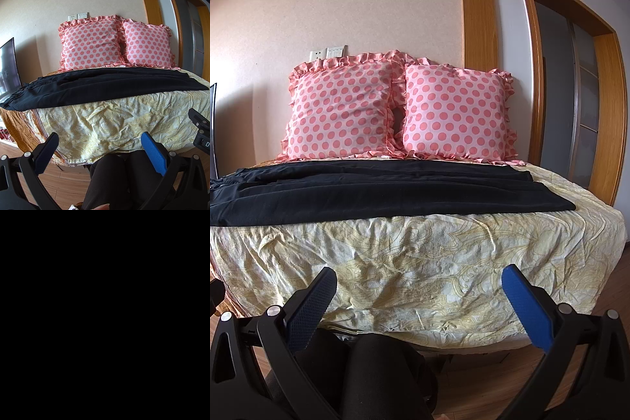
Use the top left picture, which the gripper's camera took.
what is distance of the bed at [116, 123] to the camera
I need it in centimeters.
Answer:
Roughly 28.4 cm from the viewpoint.
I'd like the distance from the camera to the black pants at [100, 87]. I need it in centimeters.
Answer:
The black pants at [100, 87] sits about 25.5 cm away.
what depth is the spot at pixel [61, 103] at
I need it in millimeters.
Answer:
The depth is 236 mm.
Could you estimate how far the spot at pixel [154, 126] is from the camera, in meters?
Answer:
0.299 m, roughly.
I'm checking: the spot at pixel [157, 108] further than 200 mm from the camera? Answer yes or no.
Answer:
yes
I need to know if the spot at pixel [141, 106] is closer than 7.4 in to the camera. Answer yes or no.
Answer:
no
